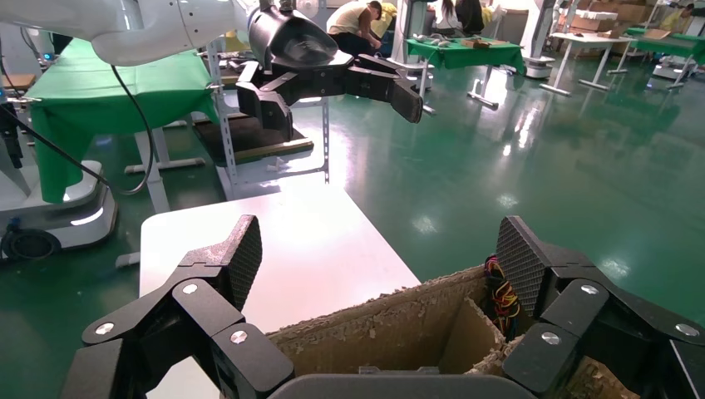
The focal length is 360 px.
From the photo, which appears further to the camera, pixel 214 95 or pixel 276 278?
pixel 214 95

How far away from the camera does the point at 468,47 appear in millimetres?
3714

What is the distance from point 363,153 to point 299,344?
2.830m

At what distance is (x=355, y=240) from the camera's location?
0.977 meters

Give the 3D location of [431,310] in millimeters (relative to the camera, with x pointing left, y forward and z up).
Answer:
(-99, 467, -138)

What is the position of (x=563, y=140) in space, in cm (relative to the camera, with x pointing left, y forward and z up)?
(-199.2, 345.4, 60.1)

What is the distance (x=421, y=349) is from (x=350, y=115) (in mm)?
3598

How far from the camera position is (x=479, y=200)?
2.538m

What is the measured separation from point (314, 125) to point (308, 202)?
8.673 ft

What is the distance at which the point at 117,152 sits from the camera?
2.707 meters

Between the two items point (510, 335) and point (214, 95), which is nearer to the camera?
point (510, 335)

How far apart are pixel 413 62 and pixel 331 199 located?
4.039 meters

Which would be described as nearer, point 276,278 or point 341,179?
point 276,278

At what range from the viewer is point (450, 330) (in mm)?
505

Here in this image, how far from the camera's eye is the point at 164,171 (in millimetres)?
2442

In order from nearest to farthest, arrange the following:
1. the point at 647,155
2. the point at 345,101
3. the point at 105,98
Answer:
the point at 105,98, the point at 647,155, the point at 345,101

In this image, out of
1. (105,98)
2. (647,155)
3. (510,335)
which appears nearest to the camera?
(510,335)

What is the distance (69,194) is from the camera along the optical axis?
1.641 metres

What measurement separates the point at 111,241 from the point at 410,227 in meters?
1.658

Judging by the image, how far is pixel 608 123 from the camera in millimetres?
3928

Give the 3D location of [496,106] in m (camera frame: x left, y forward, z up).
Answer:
(-1.650, 4.220, 1.130)

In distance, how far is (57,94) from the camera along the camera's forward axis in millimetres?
1196

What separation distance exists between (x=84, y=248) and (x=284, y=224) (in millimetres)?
1418
